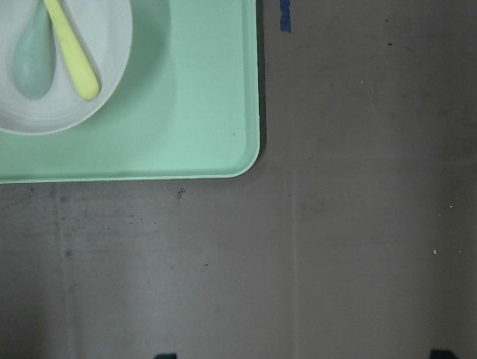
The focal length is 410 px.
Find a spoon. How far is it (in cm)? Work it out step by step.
Pixel: (35, 53)
Opposite edges: (16, 47), (54, 51)
Span in the image = √((54 - 16)² + (51 - 47)²) = 38 px
True span ≈ 3.9 cm
Depth = focal length × true span / span in the image = 410 × 3.9 / 38 = 42.1 cm
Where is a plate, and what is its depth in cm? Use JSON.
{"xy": [102, 22], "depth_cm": 41.9}
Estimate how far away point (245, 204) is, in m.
0.446
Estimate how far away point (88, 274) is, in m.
0.450
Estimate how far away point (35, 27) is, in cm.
41.7
